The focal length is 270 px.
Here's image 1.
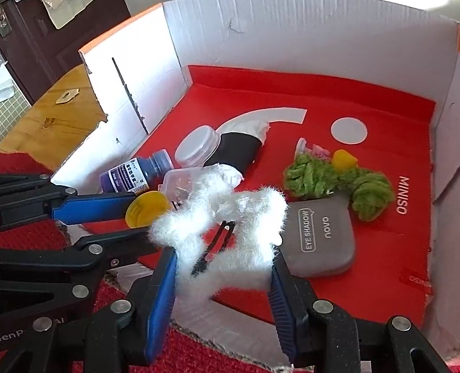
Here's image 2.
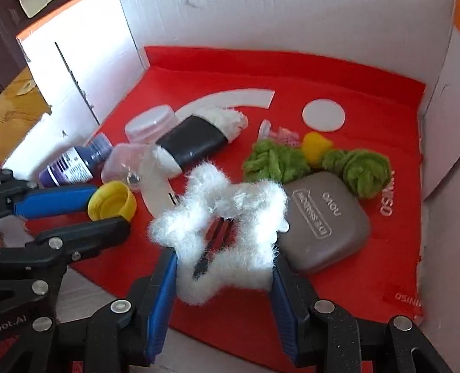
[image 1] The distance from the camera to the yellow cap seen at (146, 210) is 15.9cm.
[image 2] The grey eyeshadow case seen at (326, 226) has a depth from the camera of 11.9cm.
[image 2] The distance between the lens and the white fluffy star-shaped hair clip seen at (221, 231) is 13.1cm.
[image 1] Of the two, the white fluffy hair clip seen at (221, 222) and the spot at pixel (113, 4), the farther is the spot at pixel (113, 4).
